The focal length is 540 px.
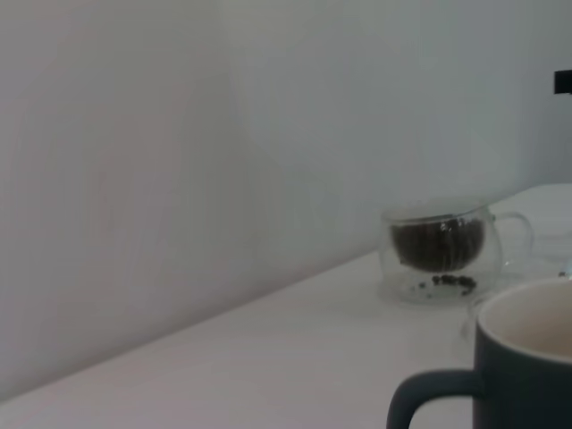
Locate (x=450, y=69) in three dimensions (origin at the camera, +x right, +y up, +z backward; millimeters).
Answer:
(223, 193, -717)

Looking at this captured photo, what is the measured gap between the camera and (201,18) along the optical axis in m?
0.501

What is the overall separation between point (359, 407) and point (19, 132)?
12.54 inches

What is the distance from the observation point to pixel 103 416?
15.10 inches

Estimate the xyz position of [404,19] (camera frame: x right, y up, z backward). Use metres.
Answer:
(0.149, 0.237, -0.658)

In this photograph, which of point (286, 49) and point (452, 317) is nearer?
point (452, 317)

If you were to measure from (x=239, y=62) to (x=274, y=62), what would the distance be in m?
0.041

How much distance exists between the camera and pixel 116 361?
1.560ft

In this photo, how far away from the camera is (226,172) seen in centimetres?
53.4

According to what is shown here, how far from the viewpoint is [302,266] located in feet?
1.971

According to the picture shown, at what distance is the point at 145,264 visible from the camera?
0.494 meters

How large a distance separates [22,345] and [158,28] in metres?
0.288

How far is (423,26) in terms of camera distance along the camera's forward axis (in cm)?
67.9

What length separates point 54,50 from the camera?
16.86 inches

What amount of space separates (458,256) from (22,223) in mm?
347

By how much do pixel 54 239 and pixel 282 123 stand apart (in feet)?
0.823

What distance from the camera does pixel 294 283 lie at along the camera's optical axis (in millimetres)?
590

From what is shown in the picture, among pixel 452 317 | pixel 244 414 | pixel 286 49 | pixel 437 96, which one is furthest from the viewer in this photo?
pixel 437 96

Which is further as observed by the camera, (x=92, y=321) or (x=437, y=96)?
(x=437, y=96)

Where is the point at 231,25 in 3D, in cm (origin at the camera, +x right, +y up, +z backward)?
(-4.6, 18.2, -52.0)

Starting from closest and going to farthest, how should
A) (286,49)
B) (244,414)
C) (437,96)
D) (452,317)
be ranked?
(244,414), (452,317), (286,49), (437,96)

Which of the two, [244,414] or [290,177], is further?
[290,177]

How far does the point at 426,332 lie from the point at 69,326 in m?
0.293
